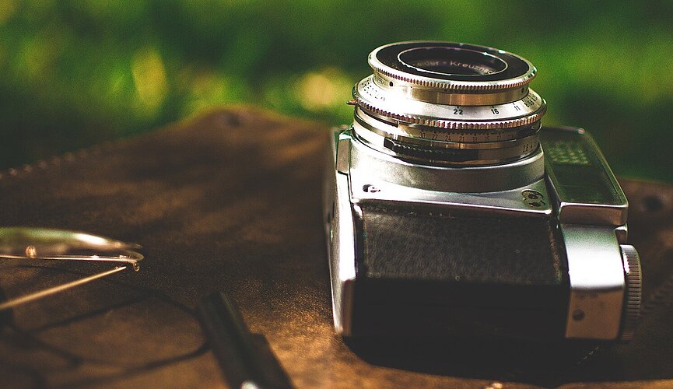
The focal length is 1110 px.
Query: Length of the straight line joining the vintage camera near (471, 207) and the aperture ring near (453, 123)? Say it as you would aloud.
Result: one inch
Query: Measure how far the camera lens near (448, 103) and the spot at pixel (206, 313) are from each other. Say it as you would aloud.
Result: four inches
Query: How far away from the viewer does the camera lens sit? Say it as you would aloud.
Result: twelve inches
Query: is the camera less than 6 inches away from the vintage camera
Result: no
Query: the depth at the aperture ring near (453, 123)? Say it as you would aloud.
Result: twelve inches
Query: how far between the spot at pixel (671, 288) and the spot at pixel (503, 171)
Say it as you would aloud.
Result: three inches
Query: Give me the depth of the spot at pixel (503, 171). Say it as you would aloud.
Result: thirteen inches
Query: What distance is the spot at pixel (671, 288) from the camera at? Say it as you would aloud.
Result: fourteen inches
